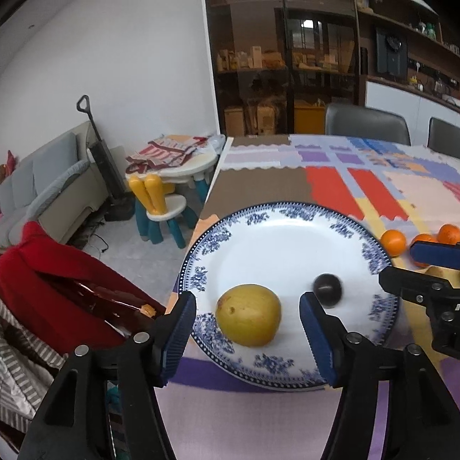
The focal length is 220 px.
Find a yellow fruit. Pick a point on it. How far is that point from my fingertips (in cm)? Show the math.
Where the fingertips would meet: pixel (247, 297), depth ≈ 13.1 cm
Yellow fruit: pixel (249, 310), depth ≈ 13.7 cm
Forward = object depth - fingertip depth = 13.7 - 13.1 = 0.6 cm
Right of the fingertips ≈ 0.1 cm
Down from the fingertips ≈ 1.1 cm
Straight-line distance = √(forward² + right² + down²) = √(0.6² + 0.1² + 1.1²) = 1.3 cm
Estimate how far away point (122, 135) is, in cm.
141.6
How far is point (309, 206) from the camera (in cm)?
27.1
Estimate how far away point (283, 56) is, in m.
0.859
